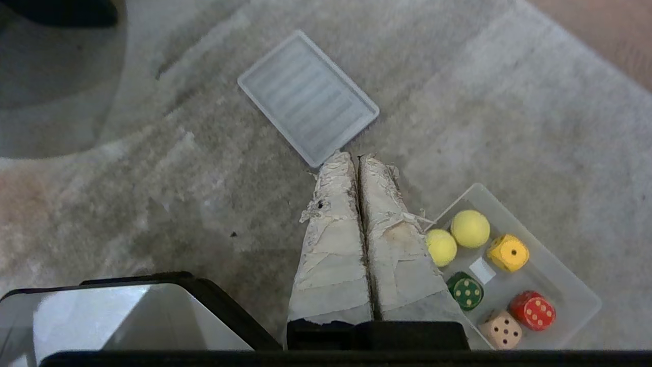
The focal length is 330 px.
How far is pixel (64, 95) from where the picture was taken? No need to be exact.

77 centimeters

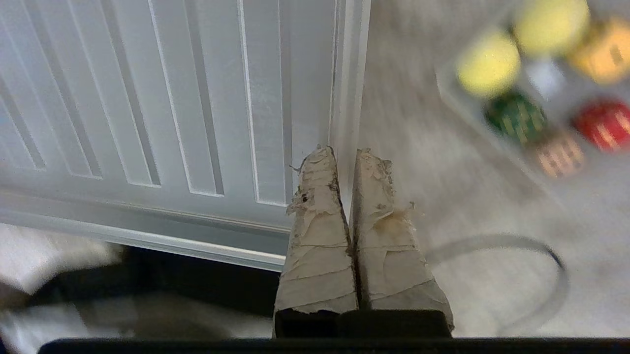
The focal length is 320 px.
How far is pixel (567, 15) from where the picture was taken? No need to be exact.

31 centimeters

